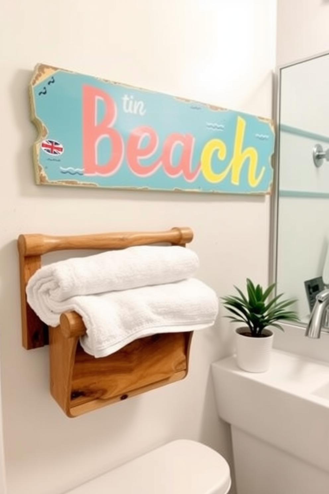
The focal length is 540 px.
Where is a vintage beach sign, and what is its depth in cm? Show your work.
Position in the image: (144, 138)
Endpoints: (31, 117), (270, 162)
Apparent size = sqrt((270 - 31)**2 + (162 - 117)**2) = 243 px
Real size ~ 45.5 cm
Distance from the camera = focal length * real size / apparent size = 540 * 45.5 / 243 = 101.1 cm
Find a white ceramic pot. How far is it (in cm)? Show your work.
Position in the image: (253, 351)
Endpoints: (246, 327), (258, 371)
Apparent size = sqrt((258 - 246)**2 + (371 - 327)**2) = 46 px
Real size ~ 9.6 cm
Distance from the camera = focal length * real size / apparent size = 540 * 9.6 / 46 = 112.7 cm
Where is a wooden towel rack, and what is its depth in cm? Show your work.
Position in the image: (63, 339)
Endpoints: (62, 237), (124, 398)
Apparent size = sqrt((124 - 62)**2 + (398 - 237)**2) = 173 px
Real size ~ 29.2 cm
Distance from the camera = focal length * real size / apparent size = 540 * 29.2 / 173 = 91.1 cm
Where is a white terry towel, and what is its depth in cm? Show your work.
Position in the image: (138, 313)
Endpoints: (46, 322), (216, 301)
Apparent size = sqrt((216 - 46)**2 + (322 - 301)**2) = 171 px
Real size ~ 27.8 cm
Distance from the camera = focal length * real size / apparent size = 540 * 27.8 / 171 = 87.8 cm
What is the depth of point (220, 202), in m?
1.191
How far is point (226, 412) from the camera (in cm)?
118.9
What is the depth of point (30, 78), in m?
0.900
